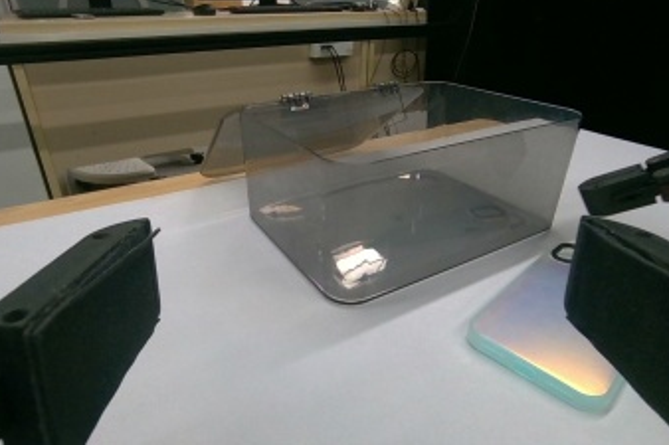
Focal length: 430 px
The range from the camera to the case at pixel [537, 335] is 10 inches.
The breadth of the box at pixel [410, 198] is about 10 inches.
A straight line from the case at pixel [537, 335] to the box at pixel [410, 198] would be 4 inches long.
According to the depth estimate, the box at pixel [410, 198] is 10 inches from the camera.
